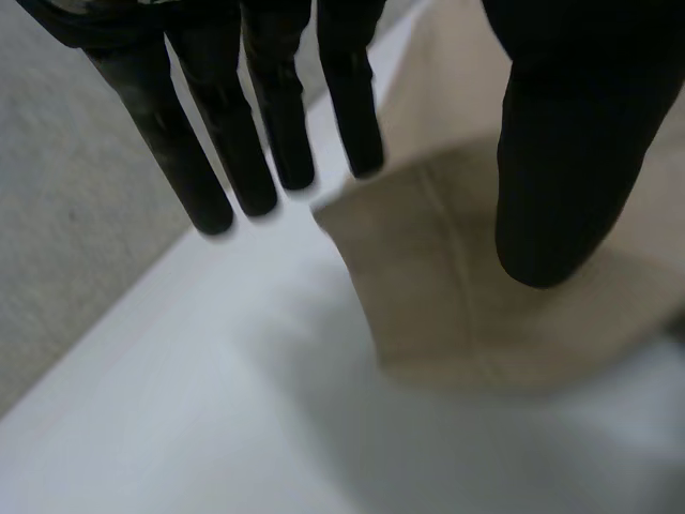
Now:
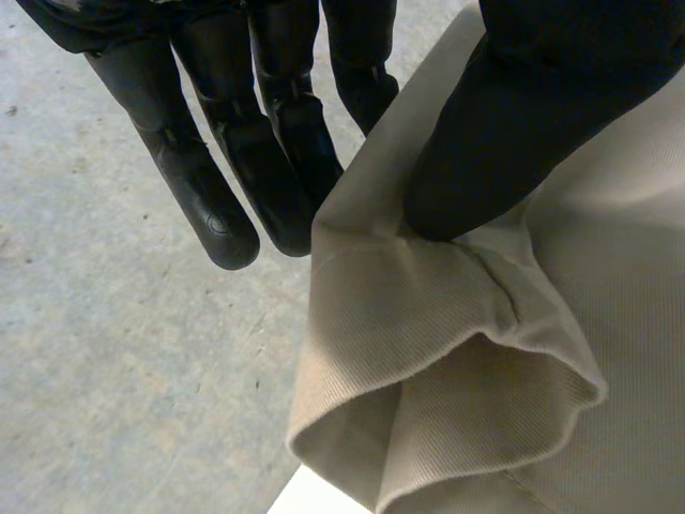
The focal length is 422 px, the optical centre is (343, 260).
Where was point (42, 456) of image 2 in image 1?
out of view
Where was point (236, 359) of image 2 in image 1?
[46, 185]
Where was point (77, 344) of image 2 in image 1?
out of view
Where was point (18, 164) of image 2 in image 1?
out of view
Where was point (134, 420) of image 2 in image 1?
out of view
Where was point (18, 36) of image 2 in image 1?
out of view
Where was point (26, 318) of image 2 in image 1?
out of view
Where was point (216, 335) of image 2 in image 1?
[22, 154]
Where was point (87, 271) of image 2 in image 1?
out of view
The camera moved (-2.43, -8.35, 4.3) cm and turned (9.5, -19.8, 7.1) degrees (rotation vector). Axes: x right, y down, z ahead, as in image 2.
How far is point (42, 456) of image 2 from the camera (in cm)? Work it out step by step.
Match in image 1: out of view, so can't triangulate
Depth by eye ~ 43.3 cm
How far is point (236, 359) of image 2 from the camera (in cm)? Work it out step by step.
Match in image 1: (46, 185)
Lens distortion: small
Corrected for the turn = (46, 185) rotated by (-9.5, 19.8, -7.1) degrees = (227, 285)
Parallax in y = 285 - 359 = -74 px
Pixels from centre = 285 - 260 = 25 px
Depth = (focal length * move down - pixels from centre * move ahead) / parallax = (422 * (-8.35) - 25 * 4.3) / (-74) = (-3523.7 - 107.5) / (-74) = -3631.2 / (-74) = 49.1 cm
